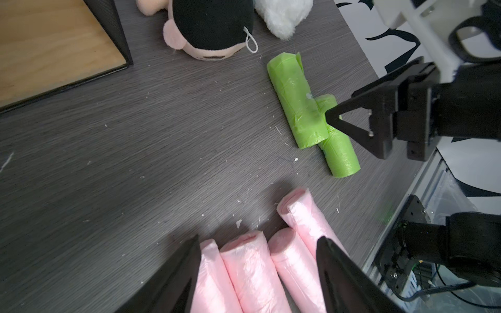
Relative to where the gripper currently aims, the grouped pink rolls lies zero centimetres left and eleven centimetres down.
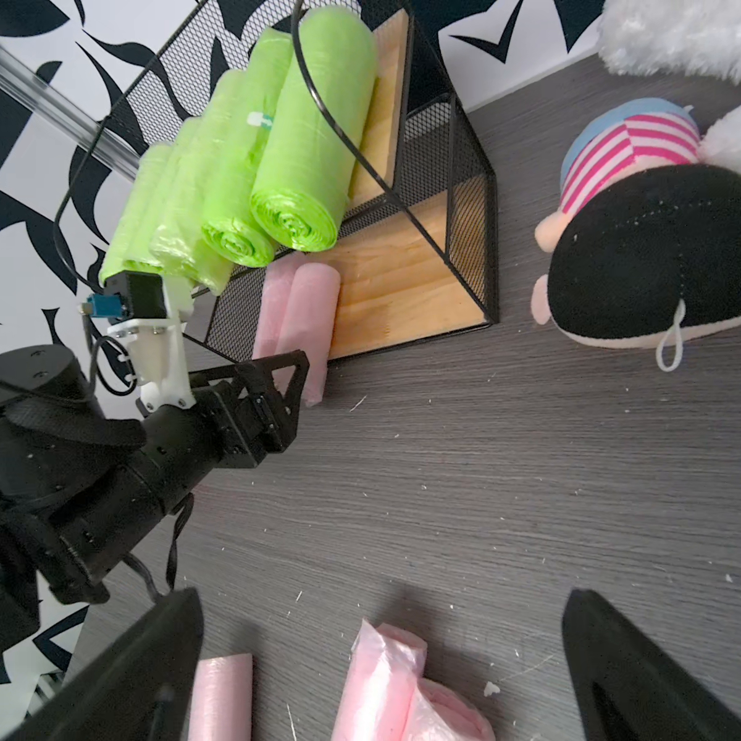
Relative to where the gripper currently aims, the small white-and-green tag seen at x=258, y=119 lies eight centimetres left and ten centimetres up.
